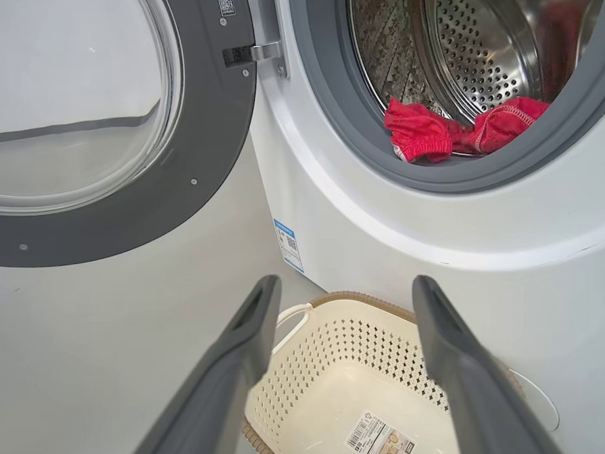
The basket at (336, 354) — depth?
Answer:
Approx. 21.0 inches
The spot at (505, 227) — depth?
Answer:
Approx. 12.0 inches
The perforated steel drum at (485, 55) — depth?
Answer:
Approx. 23.6 inches
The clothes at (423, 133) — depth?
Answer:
Approx. 15.2 inches
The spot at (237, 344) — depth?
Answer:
Approx. 3.2 inches
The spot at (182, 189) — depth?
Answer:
Approx. 18.3 inches
